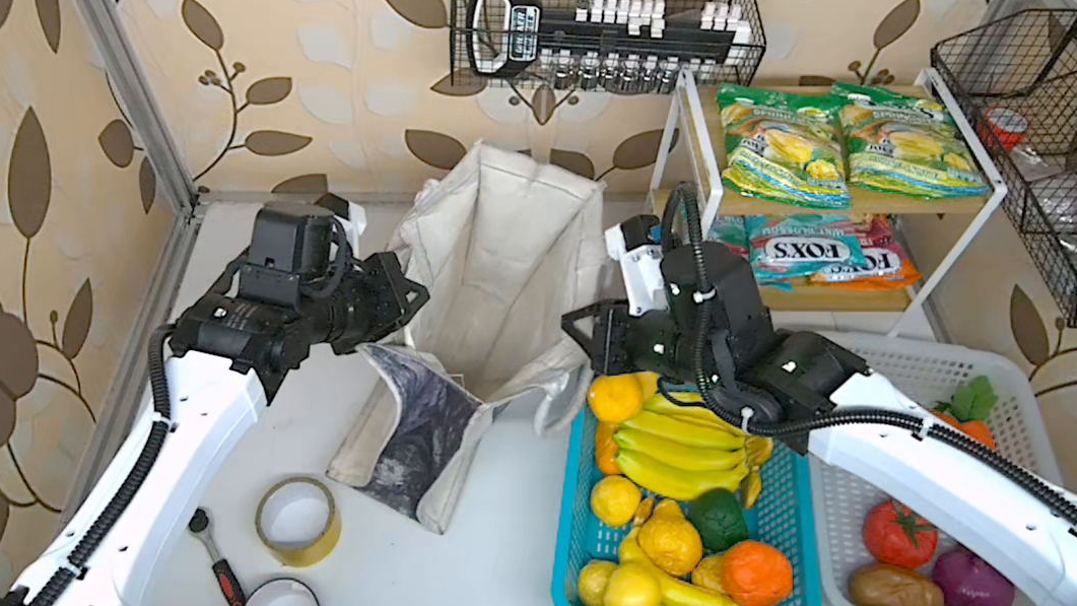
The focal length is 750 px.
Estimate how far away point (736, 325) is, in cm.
58.2
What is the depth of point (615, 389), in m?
0.864
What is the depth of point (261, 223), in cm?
58.1
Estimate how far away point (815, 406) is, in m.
0.529
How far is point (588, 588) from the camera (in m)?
0.800
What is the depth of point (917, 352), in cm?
93.4
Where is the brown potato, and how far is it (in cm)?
(888, 588), 78.7 cm
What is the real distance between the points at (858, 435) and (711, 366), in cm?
11.5
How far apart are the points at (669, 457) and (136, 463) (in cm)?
62.1
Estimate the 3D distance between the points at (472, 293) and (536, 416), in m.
0.323
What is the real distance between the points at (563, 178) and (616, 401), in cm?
26.3
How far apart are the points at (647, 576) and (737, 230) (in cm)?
42.4
